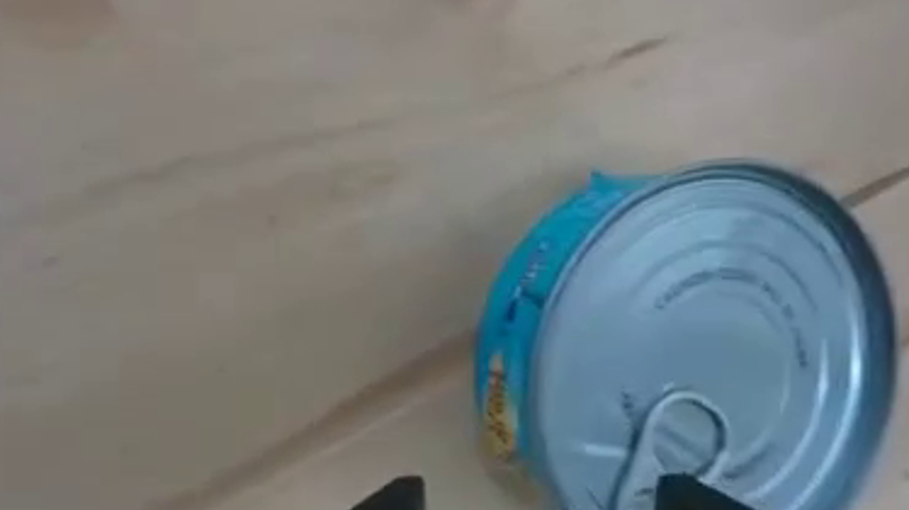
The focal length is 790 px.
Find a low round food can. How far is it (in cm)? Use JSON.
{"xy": [689, 346], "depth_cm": 15.2}
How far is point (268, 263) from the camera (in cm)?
15.1
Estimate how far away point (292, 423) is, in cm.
15.8
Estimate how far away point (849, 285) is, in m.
0.161
